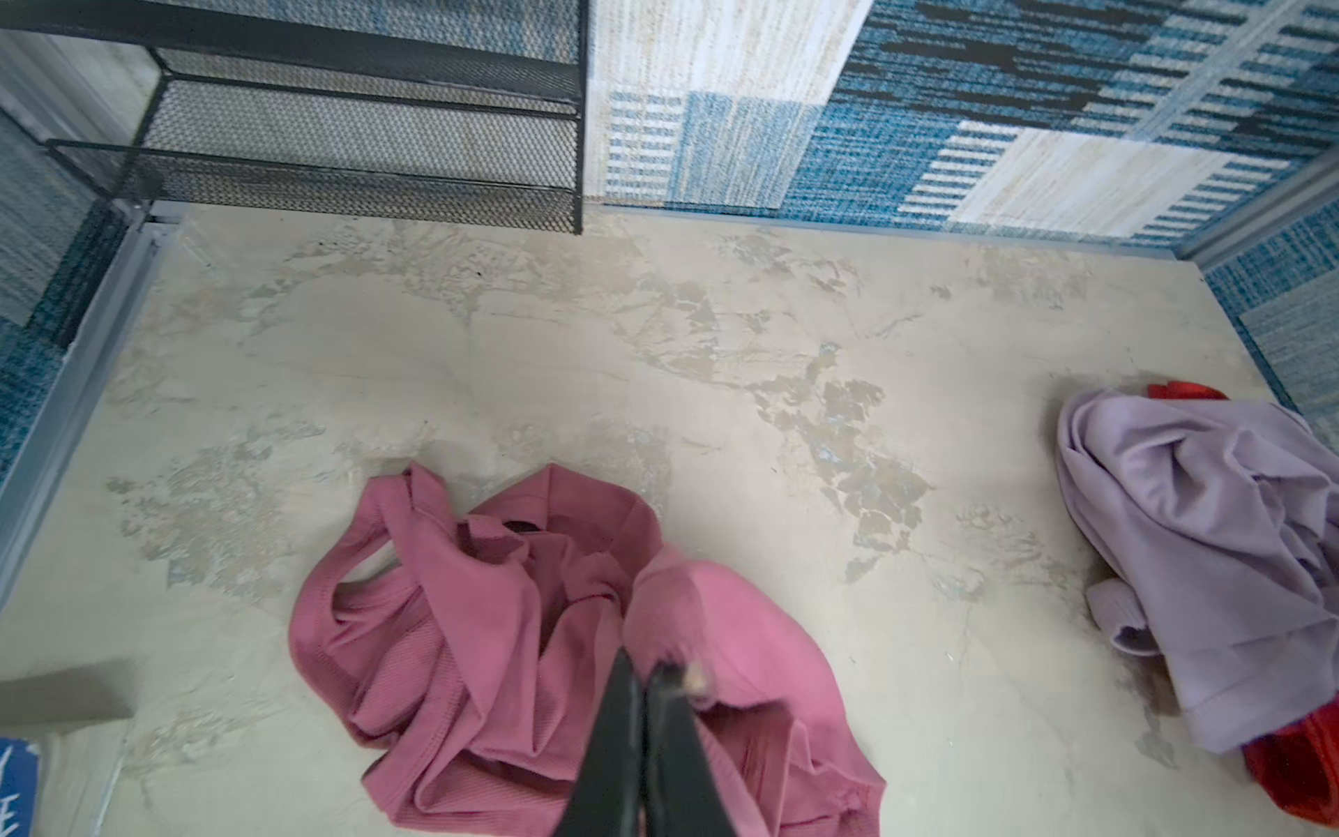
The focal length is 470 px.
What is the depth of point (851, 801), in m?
0.29
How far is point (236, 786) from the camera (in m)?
0.27
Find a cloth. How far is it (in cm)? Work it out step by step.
Pixel: (1197, 486)
Edge pixels: (1198, 400), (1198, 743)
Size in the image = 743 - 400 = 343 px
True size: about 25.1 cm
Distance from the camera = focal length * true size / size in the image = 470 * 25.1 / 343 = 34.4 cm
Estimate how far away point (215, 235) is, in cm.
41.2
